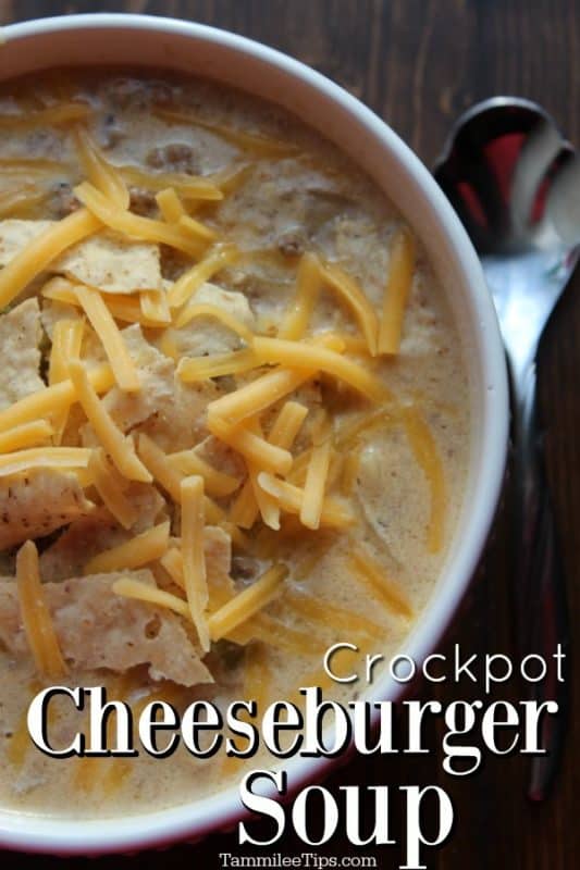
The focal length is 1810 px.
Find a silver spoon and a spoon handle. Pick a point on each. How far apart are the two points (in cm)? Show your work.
Silver spoon: pixel (527, 287), depth: about 41.2 cm
Spoon handle: pixel (540, 579), depth: about 39.2 cm
Offset across the image: about 6.5 cm
Depth offset = 41.2 - 39.2 = 2.0 cm
Distance = sqrt(offset across the image^2 + depth offset^2) = sqrt(6.5^2 + 2.0^2) = 6.8 cm
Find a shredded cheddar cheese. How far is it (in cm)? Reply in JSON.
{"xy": [194, 555], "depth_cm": 33.4}
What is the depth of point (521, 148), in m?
0.42
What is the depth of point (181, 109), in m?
0.38
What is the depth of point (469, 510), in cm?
34.6
